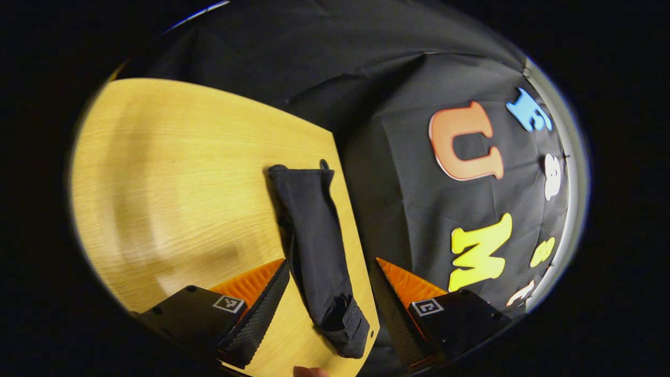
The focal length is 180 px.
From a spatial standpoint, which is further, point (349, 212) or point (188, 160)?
point (349, 212)

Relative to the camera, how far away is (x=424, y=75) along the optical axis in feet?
1.44

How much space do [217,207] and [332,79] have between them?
65.1 cm

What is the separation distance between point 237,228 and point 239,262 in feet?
0.16

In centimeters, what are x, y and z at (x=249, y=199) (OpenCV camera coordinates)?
(-11.9, 1.7, 21.9)

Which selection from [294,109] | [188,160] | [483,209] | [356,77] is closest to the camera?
[188,160]

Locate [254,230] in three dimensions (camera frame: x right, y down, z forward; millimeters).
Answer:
(-109, 64, 211)

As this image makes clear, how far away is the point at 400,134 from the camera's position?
50.1 centimetres

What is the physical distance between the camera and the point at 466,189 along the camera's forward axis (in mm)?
452

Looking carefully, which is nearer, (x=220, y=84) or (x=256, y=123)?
(x=256, y=123)

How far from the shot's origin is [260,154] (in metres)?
0.26

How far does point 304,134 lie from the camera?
424 millimetres

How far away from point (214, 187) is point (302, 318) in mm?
286

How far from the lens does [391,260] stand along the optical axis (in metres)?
0.57

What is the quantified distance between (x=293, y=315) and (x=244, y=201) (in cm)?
22.9

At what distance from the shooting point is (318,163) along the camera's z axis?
0.45 metres

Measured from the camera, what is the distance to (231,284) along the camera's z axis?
8.4cm

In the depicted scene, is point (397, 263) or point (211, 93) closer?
point (211, 93)

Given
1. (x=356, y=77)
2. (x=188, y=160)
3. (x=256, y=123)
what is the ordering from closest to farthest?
(x=188, y=160) → (x=256, y=123) → (x=356, y=77)

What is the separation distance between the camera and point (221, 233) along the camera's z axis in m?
0.17

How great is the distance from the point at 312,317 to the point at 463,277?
1.977 feet

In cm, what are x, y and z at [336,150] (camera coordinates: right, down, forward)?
(0.7, -15.5, 60.8)

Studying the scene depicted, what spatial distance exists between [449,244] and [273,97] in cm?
93.7
